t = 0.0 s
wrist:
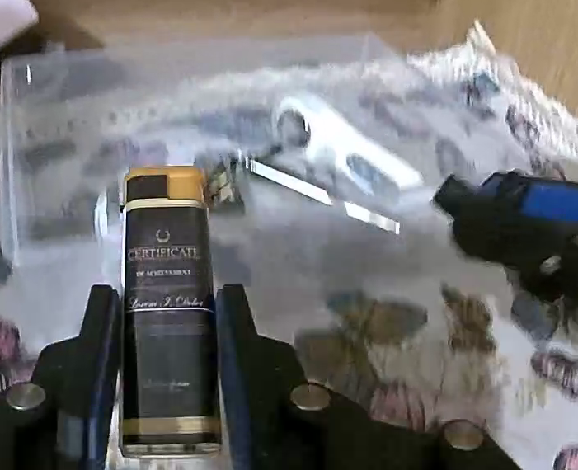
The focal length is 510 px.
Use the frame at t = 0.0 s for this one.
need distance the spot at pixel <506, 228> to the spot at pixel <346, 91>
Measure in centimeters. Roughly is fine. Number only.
30
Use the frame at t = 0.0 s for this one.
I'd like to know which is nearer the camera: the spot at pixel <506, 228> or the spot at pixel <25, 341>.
spot at pixel <506, 228>
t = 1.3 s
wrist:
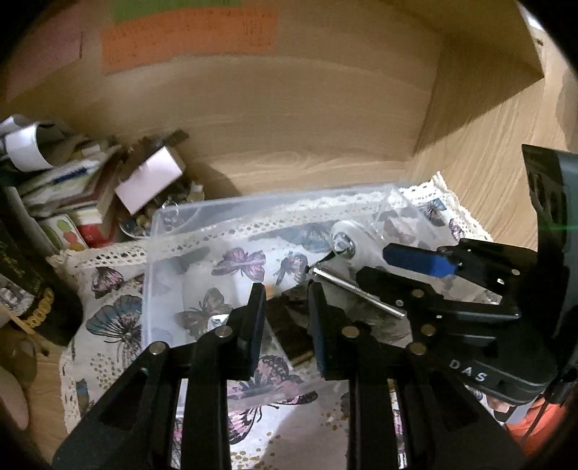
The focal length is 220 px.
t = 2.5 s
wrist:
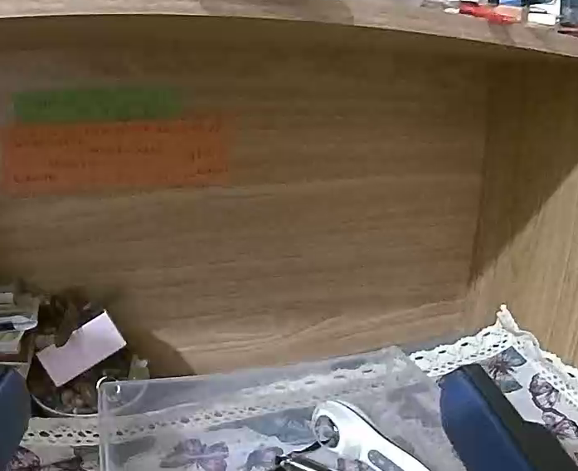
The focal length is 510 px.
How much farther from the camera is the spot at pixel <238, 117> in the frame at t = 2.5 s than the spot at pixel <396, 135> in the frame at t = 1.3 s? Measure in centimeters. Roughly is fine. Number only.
11
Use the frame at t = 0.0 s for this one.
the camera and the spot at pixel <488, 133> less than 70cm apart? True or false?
true
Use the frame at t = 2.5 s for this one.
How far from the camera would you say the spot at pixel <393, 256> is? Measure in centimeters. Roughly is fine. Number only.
58
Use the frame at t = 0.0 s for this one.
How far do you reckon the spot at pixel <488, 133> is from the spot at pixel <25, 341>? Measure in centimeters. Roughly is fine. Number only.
40
